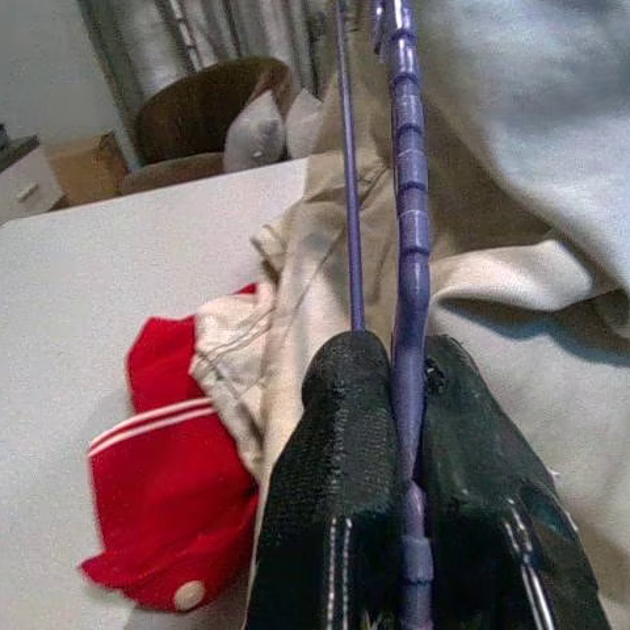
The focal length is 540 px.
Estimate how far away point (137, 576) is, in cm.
21.0
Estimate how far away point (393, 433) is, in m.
0.067
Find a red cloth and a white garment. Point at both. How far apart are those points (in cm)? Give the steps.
Red cloth: pixel (173, 486), depth: about 23.2 cm
White garment: pixel (572, 114), depth: about 13.1 cm
Offset in the image plane: about 18.0 cm
Depth offset = 23.2 - 13.1 = 10.1 cm
Distance = sqrt(offset in the image plane^2 + depth offset^2) = sqrt(18.0^2 + 10.1^2) = 20.6 cm
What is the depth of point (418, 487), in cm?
6.8
